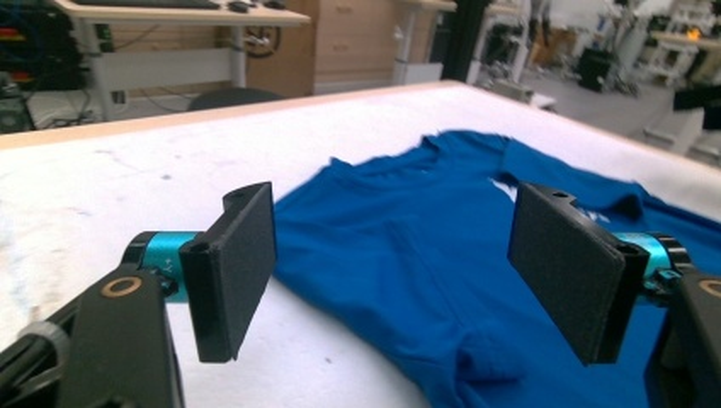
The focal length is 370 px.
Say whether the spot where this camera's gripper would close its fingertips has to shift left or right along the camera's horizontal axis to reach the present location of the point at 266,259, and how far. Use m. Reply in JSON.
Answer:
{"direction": "left", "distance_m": 0.036}

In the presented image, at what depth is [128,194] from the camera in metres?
0.239

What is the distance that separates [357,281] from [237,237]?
0.123 metres

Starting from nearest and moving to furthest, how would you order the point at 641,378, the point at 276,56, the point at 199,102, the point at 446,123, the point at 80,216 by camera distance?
the point at 641,378 → the point at 80,216 → the point at 446,123 → the point at 199,102 → the point at 276,56

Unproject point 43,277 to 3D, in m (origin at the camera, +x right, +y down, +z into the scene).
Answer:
(-0.148, 0.035, 0.172)

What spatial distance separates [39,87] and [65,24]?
313mm

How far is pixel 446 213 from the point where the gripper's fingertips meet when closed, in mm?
166

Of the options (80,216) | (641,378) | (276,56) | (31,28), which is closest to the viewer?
(641,378)

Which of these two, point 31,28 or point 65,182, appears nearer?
point 65,182

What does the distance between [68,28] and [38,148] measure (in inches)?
76.25

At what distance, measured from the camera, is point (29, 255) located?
0.598 ft

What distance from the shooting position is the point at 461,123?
485 millimetres

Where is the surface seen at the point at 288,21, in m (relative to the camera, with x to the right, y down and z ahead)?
(-0.250, -0.645, 1.302)

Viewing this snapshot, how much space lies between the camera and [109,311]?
0.194 ft

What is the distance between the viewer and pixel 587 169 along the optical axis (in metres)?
0.405

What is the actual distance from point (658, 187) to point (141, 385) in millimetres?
485

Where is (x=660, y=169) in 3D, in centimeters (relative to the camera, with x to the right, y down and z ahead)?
(36.5, -4.1, 44.2)

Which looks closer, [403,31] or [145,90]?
[145,90]

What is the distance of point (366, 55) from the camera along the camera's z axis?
2.507m

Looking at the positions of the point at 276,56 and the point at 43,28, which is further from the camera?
the point at 276,56

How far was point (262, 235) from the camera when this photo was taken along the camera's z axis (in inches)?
3.86

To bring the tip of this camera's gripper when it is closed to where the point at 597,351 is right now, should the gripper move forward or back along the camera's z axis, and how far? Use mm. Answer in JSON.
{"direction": "back", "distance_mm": 39}

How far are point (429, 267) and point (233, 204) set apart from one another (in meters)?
0.149

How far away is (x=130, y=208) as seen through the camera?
0.227 meters

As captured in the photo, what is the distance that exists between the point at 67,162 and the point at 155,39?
1688mm

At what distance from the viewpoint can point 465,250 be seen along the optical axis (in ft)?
0.772

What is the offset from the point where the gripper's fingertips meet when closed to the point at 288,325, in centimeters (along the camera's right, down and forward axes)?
(-4.3, 5.0, 5.7)
